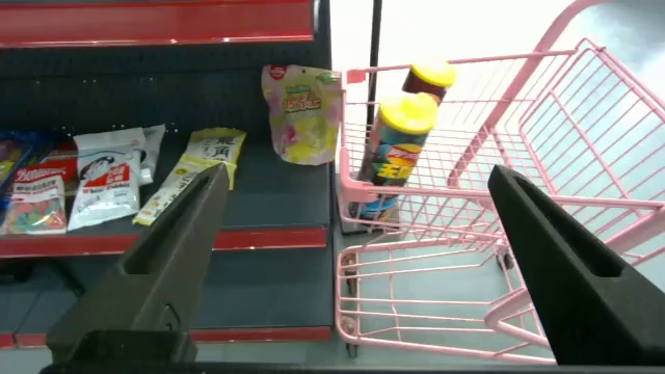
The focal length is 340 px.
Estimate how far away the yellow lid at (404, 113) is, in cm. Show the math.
Actual span ~ 6.4 cm
Edge pixels: (379, 113), (436, 113)
Span in pixels = 436 - 379 = 57 px
Depth = focal length * actual span / span in pixels = 340 * 6.4 / 57 = 38.2 cm
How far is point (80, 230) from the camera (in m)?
0.650
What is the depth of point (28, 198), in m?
0.662
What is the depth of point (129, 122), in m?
0.801
